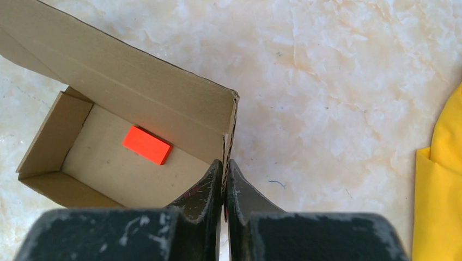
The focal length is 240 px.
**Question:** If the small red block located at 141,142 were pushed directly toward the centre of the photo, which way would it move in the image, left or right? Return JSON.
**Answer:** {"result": "right"}

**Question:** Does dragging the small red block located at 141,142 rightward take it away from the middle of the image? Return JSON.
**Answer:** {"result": "no"}

